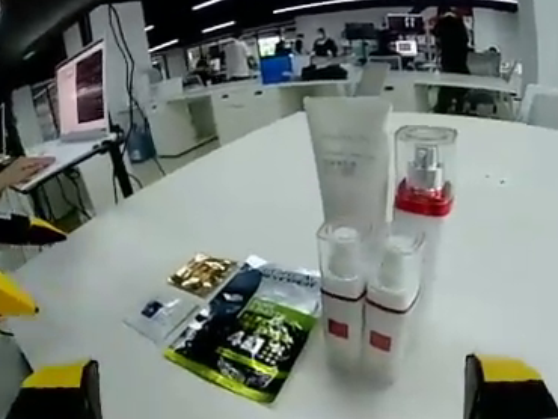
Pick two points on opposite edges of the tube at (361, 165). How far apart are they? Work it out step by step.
Real size ≈ 5.0 cm
Endpoints: (317, 167), (390, 165)
Apparent size = sqrt((390 - 317)^2 + (167 - 165)^2) = 73 px
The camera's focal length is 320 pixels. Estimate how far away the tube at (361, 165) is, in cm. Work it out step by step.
Distance = focal length * real size / apparent size = 320 * 5.0 / 73 = 21.9 cm
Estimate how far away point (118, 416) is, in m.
0.20
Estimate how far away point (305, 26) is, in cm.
523.3
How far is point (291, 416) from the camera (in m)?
0.20
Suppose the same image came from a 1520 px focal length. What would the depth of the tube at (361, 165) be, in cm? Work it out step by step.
Distance = focal length * real size / apparent size = 1520 * 5.0 / 73 = 104.1 cm
